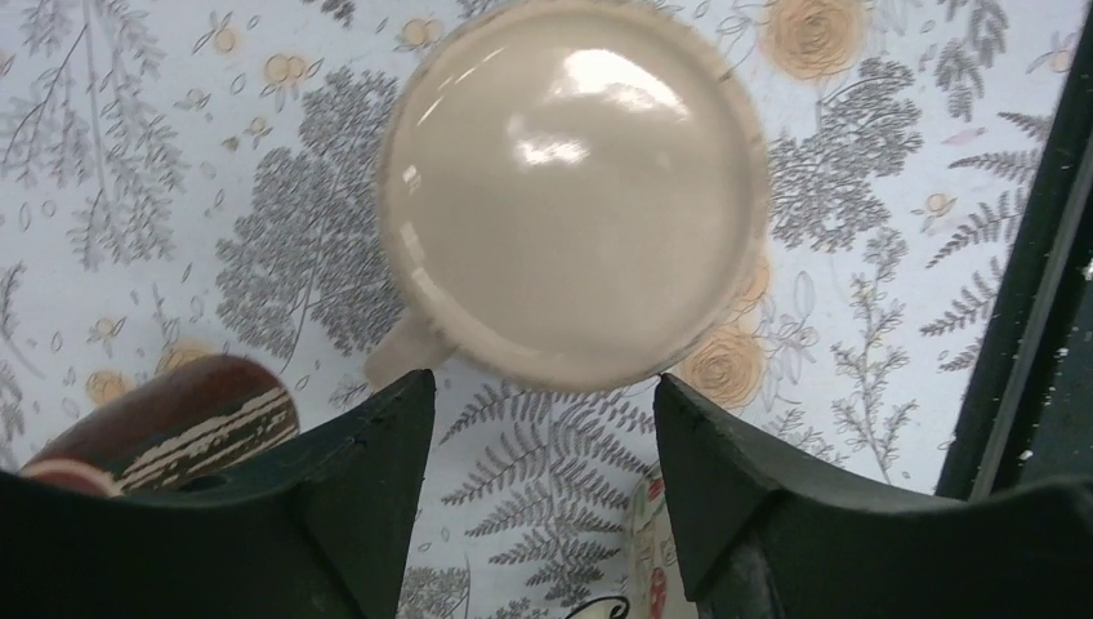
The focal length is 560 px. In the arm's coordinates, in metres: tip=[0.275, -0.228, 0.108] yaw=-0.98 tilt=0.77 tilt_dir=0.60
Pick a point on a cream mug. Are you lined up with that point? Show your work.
Cream mug: pixel (571, 181)
Going straight down, the gripper lands at: (546, 334)
Error right in the picture ≈ 0.007 m
Error up in the picture ≈ 0.048 m
Picture right, in the arm's axes = (cos(yaw), sin(yaw)) = (cos(-0.98), sin(-0.98)) = (0.557, -0.830)
Picture up, in the arm's axes = (-sin(yaw), cos(yaw)) = (0.830, 0.557)
Move = error right · picture right + error up · picture up = 0.007 · (0.557, -0.830) + 0.048 · (0.830, 0.557) = (0.044, 0.021) m
New position = tip + move = (0.275, -0.228) + (0.044, 0.021) = (0.319, -0.207) m
Length of the move = √(0.044² + 0.021²) = 0.049 m
Lined up (within 0.02 m)? 0.049 ≥ 0.02, so no
